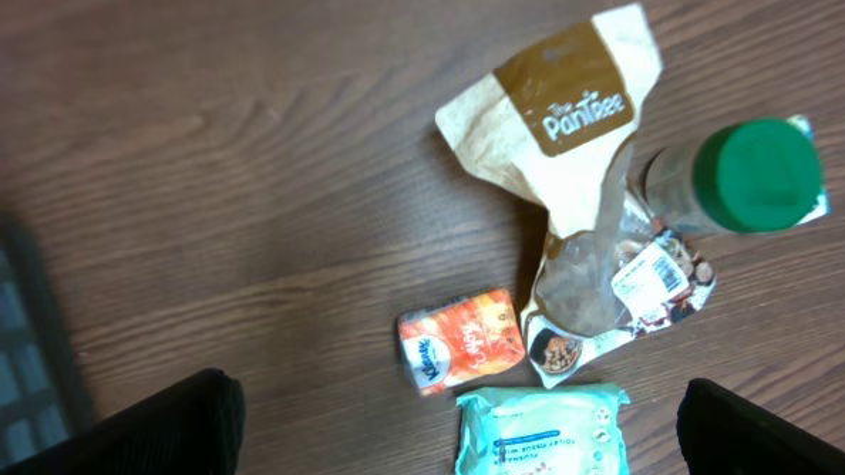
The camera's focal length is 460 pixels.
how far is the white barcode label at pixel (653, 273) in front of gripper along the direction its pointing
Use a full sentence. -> Looking down the gripper's axis, the fingertips are behind the white barcode label at pixel (653, 273) by 20.0 cm.
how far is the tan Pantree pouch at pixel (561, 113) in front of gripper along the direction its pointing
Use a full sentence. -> Looking down the gripper's axis, the fingertips are behind the tan Pantree pouch at pixel (561, 113) by 19.4 cm.
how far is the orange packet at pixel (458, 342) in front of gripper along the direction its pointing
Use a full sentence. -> Looking down the gripper's axis, the fingertips are behind the orange packet at pixel (458, 342) by 16.9 cm.
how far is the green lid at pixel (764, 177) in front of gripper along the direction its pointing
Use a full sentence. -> Looking down the gripper's axis, the fingertips are behind the green lid at pixel (764, 177) by 17.9 cm.
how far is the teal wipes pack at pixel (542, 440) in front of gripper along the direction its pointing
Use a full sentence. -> Looking down the gripper's axis, the fingertips are behind the teal wipes pack at pixel (542, 440) by 14.6 cm.
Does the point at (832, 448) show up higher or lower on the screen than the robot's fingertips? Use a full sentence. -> The point at (832, 448) is lower in the image.
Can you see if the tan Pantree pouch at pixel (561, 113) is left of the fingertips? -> no
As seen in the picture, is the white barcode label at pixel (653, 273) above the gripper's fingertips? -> Yes.
